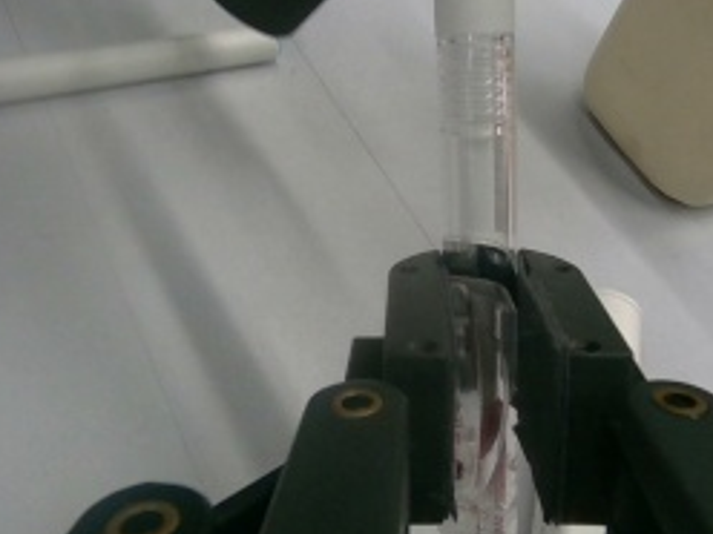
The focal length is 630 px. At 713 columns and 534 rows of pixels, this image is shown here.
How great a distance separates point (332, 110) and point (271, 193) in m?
0.047

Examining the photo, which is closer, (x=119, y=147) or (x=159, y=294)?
(x=159, y=294)

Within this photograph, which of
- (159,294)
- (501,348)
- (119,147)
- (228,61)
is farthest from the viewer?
(228,61)

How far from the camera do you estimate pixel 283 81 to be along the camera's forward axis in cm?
23.4

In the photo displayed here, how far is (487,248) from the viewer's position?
0.084 metres

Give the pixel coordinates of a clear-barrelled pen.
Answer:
[478,185]

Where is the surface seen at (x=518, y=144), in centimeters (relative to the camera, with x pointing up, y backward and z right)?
(4.8, -24.0, 6.4)

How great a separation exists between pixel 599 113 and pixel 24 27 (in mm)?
213

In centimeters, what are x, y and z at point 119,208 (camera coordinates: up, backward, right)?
(1.7, -18.9, -6.8)

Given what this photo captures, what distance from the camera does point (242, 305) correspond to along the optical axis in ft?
0.585

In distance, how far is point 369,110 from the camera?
0.770ft

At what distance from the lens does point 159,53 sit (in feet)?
0.707

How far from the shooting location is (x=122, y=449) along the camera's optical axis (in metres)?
0.151

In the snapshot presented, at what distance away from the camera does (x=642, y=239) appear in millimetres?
223

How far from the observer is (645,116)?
0.225 m

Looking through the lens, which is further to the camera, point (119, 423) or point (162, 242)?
point (162, 242)

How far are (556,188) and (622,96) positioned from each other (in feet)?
0.151

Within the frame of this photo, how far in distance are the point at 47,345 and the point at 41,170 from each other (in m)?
0.058
